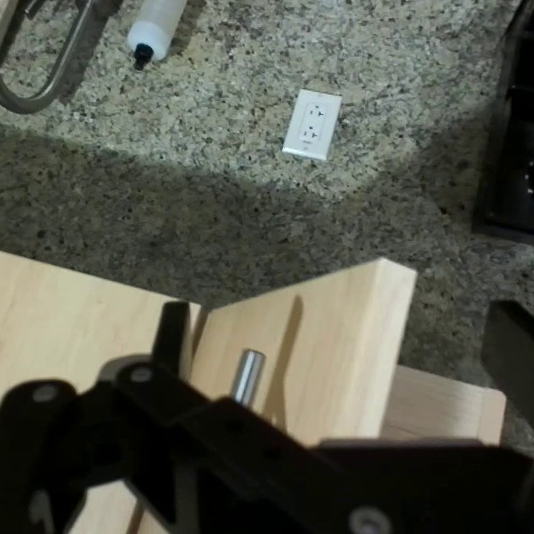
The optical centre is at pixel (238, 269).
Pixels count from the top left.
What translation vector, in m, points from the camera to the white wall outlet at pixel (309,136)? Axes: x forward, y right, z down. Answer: (0.833, 0.109, -0.202)
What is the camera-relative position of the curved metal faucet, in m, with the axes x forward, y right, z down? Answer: (0.770, -0.306, -0.231)
